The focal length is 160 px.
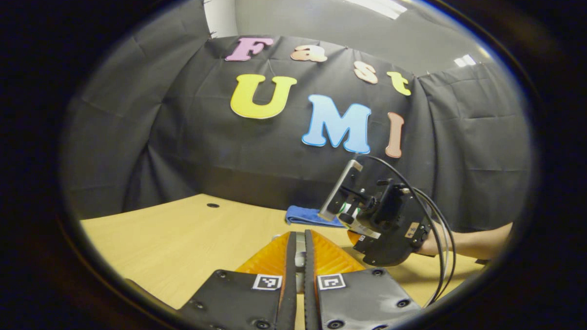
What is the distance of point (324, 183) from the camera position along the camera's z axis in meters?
0.757

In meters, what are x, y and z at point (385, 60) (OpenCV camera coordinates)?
(0.797, -1.039, 0.874)

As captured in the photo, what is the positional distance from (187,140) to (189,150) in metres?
0.070

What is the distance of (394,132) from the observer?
0.806m

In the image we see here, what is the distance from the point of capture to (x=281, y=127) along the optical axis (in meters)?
0.755

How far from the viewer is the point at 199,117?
70.3 cm

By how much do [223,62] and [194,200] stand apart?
97.5 cm

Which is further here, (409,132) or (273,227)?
(409,132)

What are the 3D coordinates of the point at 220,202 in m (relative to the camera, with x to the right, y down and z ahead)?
(-0.366, 0.210, 0.701)

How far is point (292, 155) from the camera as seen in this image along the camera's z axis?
75.0cm

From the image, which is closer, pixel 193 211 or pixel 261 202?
pixel 193 211

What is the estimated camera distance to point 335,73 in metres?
0.814

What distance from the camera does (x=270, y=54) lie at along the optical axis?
790 mm

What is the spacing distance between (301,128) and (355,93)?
1.476 feet

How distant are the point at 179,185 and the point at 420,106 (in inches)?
70.90

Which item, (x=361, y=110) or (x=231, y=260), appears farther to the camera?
(x=361, y=110)

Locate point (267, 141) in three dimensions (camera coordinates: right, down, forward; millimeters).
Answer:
(-127, -129, 744)

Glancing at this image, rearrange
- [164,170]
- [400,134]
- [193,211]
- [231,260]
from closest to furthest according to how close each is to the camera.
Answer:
[231,260] → [193,211] → [164,170] → [400,134]

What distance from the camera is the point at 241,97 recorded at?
74.2 centimetres

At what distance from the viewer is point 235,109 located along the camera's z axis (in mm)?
734

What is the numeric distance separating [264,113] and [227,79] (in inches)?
14.70

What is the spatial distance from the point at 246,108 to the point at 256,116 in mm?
73

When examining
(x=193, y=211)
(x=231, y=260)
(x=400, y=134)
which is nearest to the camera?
(x=231, y=260)
